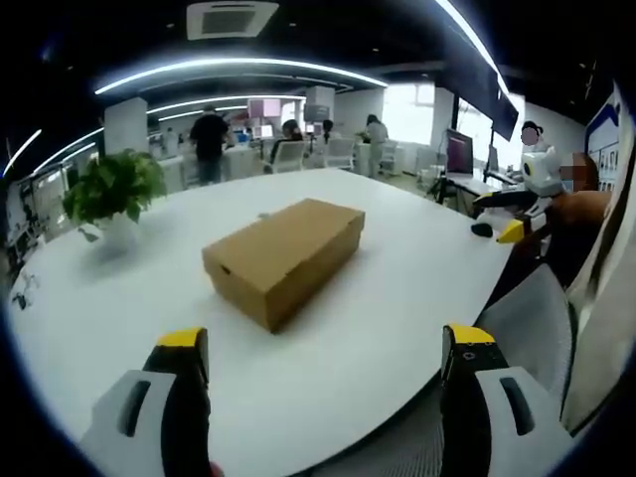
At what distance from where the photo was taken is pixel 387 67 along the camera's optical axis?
3.558 m

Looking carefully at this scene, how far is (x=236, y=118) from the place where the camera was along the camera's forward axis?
483.9 centimetres

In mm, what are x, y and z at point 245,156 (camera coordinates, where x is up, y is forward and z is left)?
(1211, 2846, 1203)

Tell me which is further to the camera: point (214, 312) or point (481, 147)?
point (481, 147)

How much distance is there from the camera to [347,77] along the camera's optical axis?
4.607m

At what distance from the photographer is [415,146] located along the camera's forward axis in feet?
15.254

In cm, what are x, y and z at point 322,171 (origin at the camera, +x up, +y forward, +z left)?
(40.8, 126.9, 2.1)

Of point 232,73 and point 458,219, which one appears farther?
point 232,73

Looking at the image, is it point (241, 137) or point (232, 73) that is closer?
point (232, 73)

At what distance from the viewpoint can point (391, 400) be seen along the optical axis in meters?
0.188

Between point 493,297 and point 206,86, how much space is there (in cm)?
657.6

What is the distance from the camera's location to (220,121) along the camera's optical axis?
7.205ft

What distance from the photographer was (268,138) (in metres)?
3.263

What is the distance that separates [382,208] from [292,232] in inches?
18.77

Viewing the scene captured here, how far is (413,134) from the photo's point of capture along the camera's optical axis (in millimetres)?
4597

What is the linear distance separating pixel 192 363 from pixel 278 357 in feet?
0.684

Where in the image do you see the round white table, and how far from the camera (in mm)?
(397,297), 353 mm

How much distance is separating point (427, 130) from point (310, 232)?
534.8cm

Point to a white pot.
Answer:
[120, 234]
